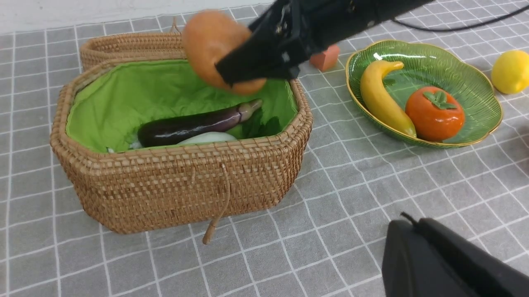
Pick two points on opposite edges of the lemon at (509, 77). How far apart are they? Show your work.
Physical span ≈ 8.0 cm
Edge pixels: (509, 50), (509, 94)
Apparent span = 94 - 50 = 44 px
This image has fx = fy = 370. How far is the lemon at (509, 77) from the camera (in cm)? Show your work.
Depth = focal length × physical span / apparent span = 370 × 8.0 / 44 = 67.3 cm
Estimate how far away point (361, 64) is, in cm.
67.2
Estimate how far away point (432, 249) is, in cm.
9.7
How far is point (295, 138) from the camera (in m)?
0.403
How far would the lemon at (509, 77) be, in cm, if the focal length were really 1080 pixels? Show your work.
Depth = focal length × physical span / apparent span = 1080 × 8.0 / 44 = 196.4 cm
